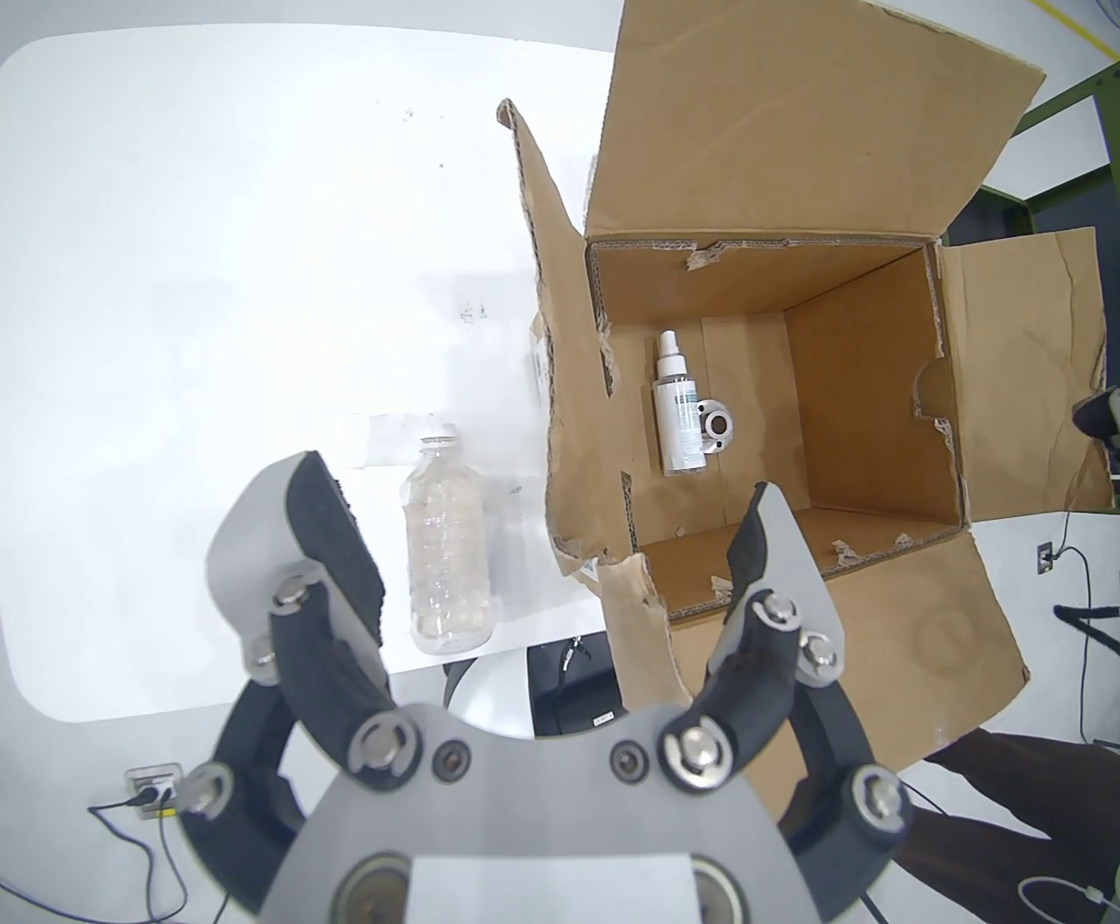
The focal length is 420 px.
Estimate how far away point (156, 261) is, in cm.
31.8
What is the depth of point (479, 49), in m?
0.38
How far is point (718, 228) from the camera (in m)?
0.26
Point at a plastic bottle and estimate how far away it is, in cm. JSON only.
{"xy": [449, 576], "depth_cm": 34.2}
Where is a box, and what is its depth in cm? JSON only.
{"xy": [783, 171], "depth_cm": 23.7}
